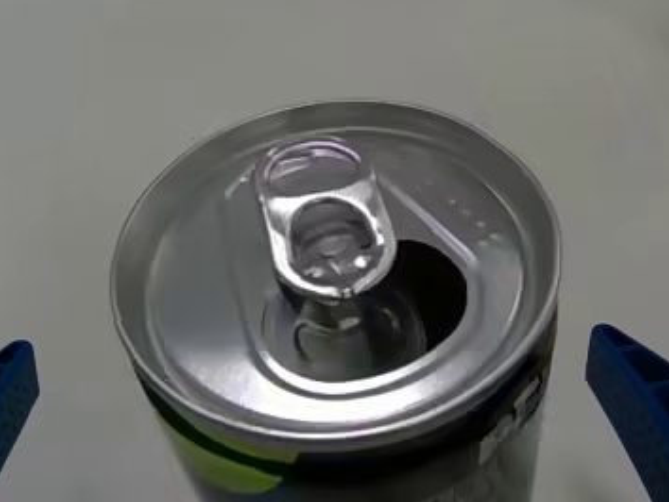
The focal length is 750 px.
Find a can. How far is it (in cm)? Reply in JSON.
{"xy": [358, 359], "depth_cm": 7.6}
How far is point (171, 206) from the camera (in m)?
0.09
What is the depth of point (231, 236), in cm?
8.9
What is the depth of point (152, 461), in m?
0.17
